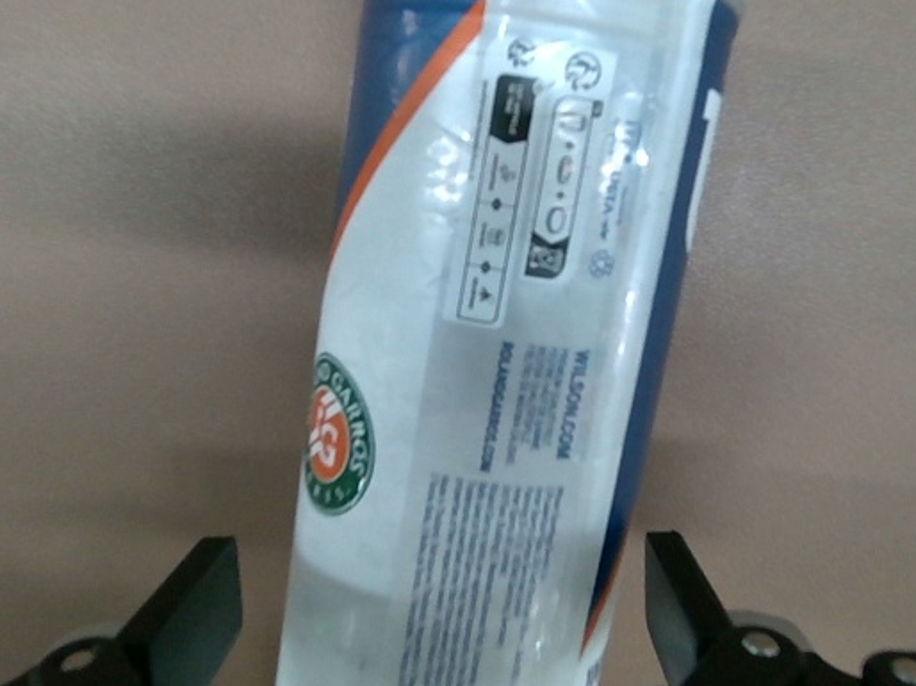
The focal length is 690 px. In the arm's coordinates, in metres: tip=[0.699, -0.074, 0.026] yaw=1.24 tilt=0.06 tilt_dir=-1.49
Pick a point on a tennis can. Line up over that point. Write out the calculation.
Tennis can: at (503, 346)
Where the gripper would land: (443, 545)
Error right in the image ≈ 0.017 m
Error up in the image ≈ 0.056 m
Image right, in the arm's axes = (cos(yaw), sin(yaw)) = (cos(1.24), sin(1.24)) = (0.325, 0.946)
Image up, in the arm's axes = (-sin(yaw), cos(yaw)) = (-0.946, 0.325)
Move = error right * image right + error up * image up = 0.017 * (0.325, 0.946) + 0.056 * (-0.946, 0.325) = (-0.047, 0.034) m
Goal = tip + move = (0.699, -0.074) + (-0.047, 0.034) = (0.652, -0.040) m
Distance to move = sqrt((-0.047)^2 + 0.034^2) = 0.058 m
Lined up already (within 0.02 m)? 0.058 >= 0.02, so no
